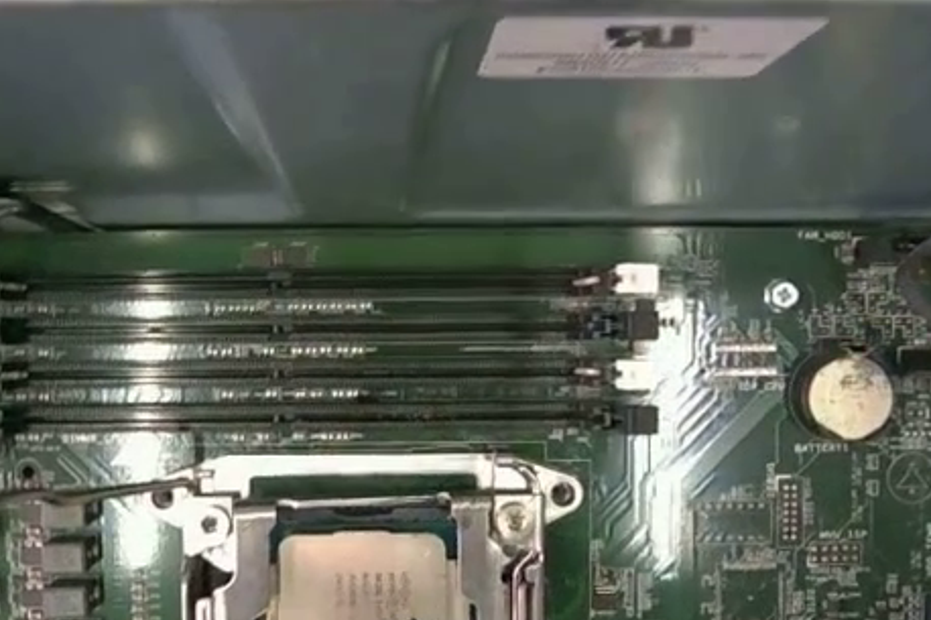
> Set the gripper width for the coin battery at (842, 391): how wide is it? Measure in cm.
2.3 cm
> What distance separates the coin battery at (842, 391) from the cpu at (352, 590)? Measure in cm.
12.3 cm
